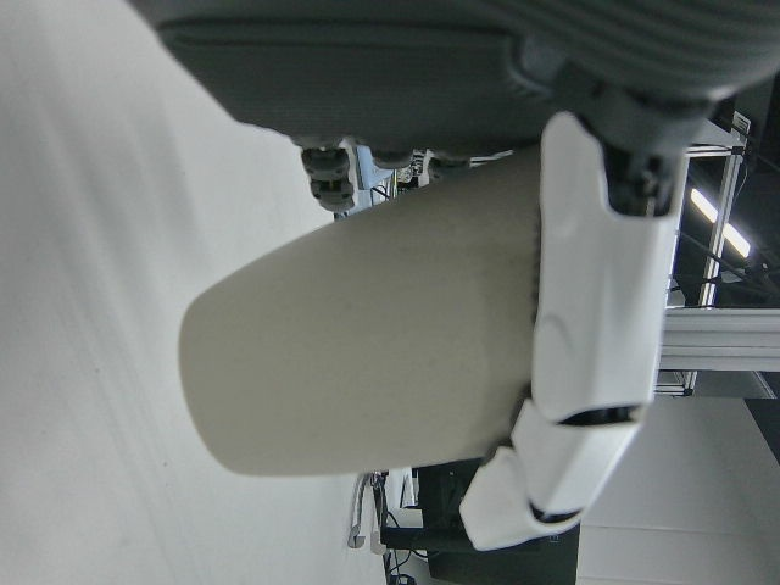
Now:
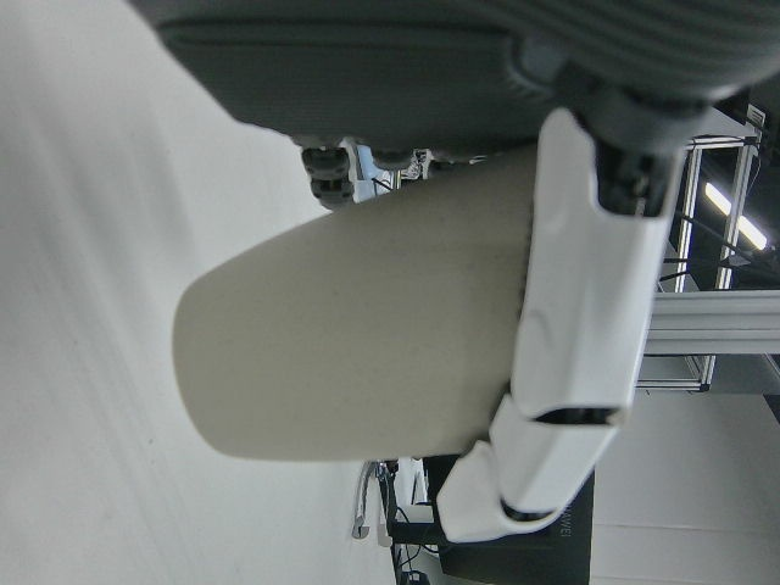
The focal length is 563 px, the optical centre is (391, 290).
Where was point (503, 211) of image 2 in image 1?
moved
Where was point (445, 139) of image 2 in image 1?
on the gripper
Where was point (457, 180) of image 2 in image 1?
on the gripper
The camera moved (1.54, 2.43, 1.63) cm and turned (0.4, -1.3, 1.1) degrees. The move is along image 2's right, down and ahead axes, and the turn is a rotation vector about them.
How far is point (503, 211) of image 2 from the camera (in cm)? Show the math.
In image 1: it moved, so can't triangulate
Estimated depth: about 10.7 cm
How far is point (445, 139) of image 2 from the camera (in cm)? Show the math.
In image 1: it moves with the camera, so can't triangulate
Estimated depth: about 9.3 cm
